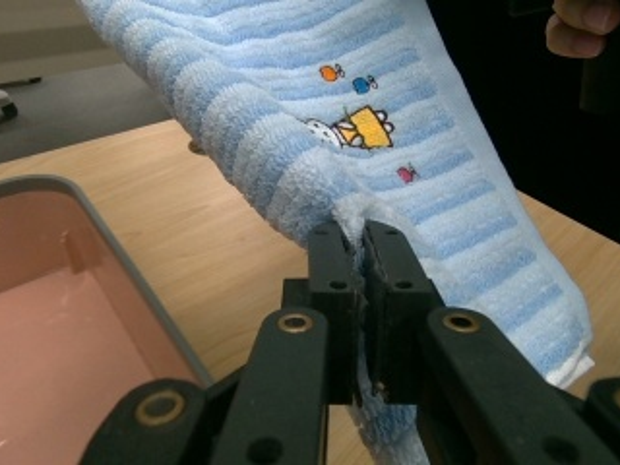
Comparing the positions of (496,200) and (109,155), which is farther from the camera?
(109,155)

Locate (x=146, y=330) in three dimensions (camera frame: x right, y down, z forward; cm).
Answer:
(-9.8, 5.9, 25.1)

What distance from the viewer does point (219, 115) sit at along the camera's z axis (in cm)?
12.9

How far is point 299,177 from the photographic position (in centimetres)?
12.2

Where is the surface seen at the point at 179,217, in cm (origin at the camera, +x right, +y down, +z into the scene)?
(-12.7, -1.4, 40.9)

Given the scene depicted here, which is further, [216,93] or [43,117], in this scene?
[43,117]

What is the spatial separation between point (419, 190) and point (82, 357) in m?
0.251

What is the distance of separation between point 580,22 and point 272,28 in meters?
0.141

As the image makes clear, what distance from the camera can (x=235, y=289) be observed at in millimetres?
348

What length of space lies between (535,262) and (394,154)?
3.12 inches

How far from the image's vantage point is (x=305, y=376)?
5.8 cm

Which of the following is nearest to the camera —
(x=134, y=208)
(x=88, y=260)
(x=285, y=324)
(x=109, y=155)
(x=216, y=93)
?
(x=285, y=324)

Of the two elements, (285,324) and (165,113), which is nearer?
(285,324)

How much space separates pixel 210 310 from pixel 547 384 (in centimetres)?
29.9

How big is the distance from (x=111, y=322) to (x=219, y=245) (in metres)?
0.114

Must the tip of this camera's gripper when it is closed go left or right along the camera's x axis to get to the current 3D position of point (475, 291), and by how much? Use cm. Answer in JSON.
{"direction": "right", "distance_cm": 6.0}

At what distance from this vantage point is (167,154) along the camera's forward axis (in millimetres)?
492

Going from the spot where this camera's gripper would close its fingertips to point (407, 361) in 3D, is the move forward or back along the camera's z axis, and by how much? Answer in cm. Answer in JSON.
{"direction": "back", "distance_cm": 3.3}

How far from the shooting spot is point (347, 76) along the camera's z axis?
0.655ft

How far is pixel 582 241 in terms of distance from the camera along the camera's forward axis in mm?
434

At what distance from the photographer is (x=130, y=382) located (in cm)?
27.6

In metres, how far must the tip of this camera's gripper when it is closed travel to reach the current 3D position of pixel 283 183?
0.030

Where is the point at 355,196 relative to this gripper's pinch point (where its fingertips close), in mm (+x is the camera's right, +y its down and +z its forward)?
(4, -18, 11)

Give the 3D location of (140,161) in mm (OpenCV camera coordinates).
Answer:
(-192, -80, 475)

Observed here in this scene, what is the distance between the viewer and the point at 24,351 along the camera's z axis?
0.286 meters

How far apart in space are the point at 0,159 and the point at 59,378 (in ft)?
4.869

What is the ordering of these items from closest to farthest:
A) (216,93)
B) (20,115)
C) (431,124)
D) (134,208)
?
1. (216,93)
2. (431,124)
3. (134,208)
4. (20,115)
